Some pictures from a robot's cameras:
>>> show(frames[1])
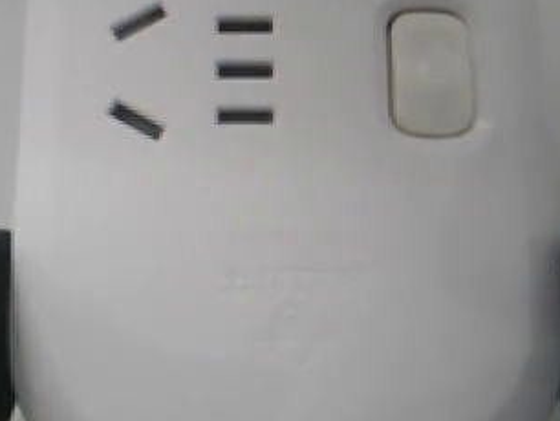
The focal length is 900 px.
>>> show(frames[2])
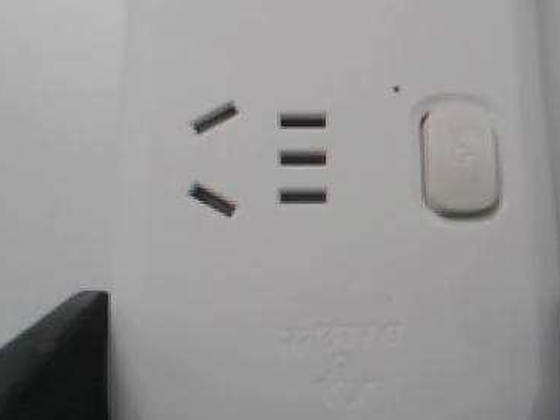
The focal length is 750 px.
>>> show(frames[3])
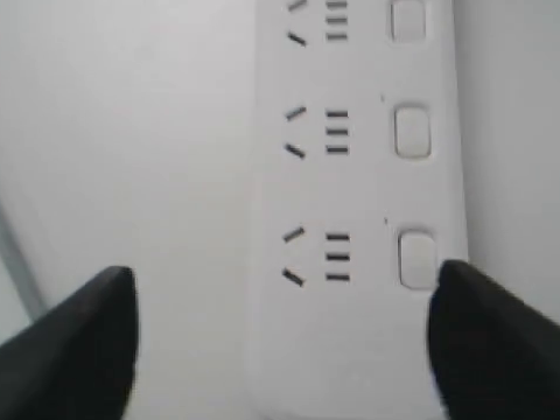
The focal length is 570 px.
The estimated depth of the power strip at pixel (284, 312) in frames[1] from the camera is 10.3cm.
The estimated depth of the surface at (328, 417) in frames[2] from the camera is 10.1cm.
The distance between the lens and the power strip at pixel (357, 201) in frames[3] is 17.6cm.
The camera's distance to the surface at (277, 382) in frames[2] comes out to 10.2cm.
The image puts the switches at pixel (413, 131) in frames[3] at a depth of 17.9cm.
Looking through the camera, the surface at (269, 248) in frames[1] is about 10.4cm away.
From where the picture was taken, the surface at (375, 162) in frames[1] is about 10.6cm away.
